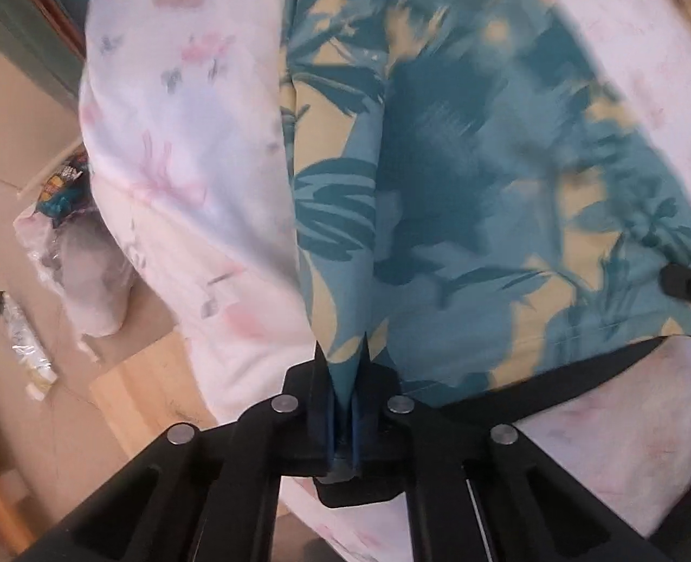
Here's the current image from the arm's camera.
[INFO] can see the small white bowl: False
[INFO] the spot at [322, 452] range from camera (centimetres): 7.0
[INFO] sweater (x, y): Can't see any sweater
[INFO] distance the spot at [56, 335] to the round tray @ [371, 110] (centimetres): Round tray not visible
